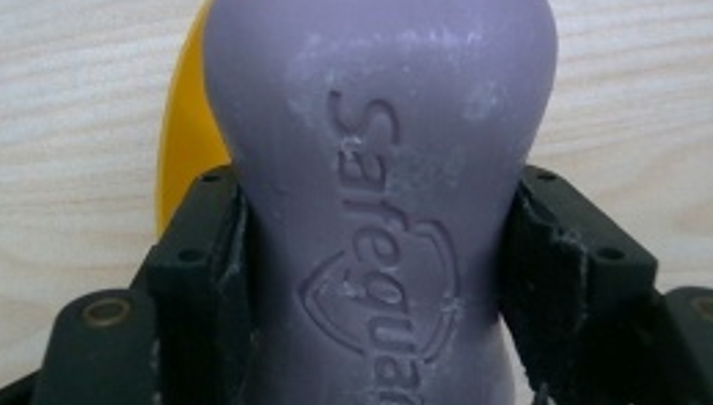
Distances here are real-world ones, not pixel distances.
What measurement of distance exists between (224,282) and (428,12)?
41mm

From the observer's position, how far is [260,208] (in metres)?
0.084

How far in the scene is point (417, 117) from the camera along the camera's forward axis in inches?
2.87

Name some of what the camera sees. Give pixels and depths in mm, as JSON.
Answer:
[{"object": "yellow dish", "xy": [185, 133], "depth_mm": 127}]

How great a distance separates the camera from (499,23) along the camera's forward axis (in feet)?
0.239

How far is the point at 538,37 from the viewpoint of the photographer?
2.98 inches

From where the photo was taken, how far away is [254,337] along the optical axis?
9.1cm

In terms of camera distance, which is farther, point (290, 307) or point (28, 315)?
point (28, 315)

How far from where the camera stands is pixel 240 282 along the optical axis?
8.0 centimetres

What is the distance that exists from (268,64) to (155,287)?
0.030 metres

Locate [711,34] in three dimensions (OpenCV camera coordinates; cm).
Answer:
(11.5, -5.5, 19.7)

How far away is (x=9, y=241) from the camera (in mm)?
181

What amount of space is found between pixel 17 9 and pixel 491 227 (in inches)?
6.60

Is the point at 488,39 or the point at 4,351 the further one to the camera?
the point at 4,351

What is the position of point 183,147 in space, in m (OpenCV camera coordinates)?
(-0.037, -0.012, 0.126)

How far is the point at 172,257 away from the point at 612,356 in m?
0.056

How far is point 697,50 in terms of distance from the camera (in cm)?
19.6
